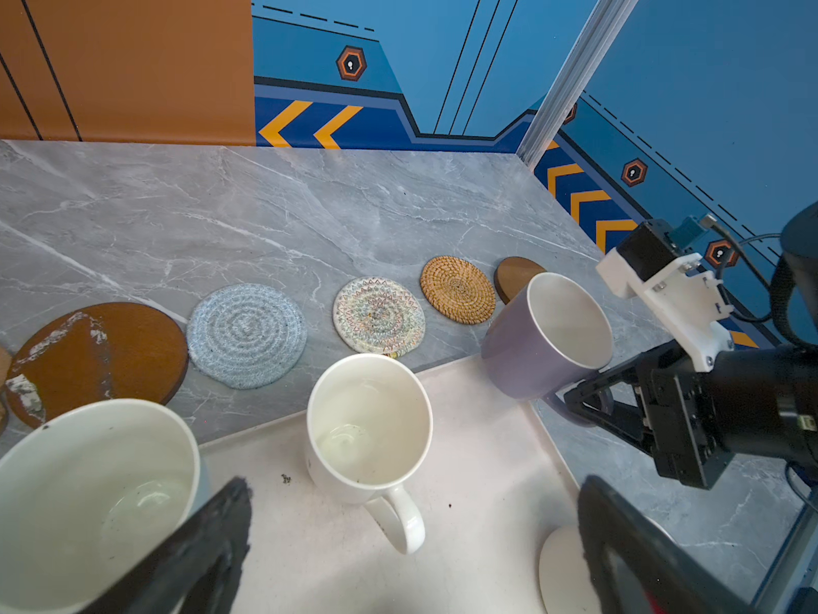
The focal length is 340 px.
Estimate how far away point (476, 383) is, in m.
0.382
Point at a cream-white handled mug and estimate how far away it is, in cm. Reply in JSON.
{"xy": [368, 412], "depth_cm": 28.5}
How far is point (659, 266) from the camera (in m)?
0.219
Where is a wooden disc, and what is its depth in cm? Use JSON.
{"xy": [109, 350], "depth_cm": 27.9}
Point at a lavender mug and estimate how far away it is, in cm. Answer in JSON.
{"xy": [546, 365], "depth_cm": 27.6}
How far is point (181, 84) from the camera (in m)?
0.432
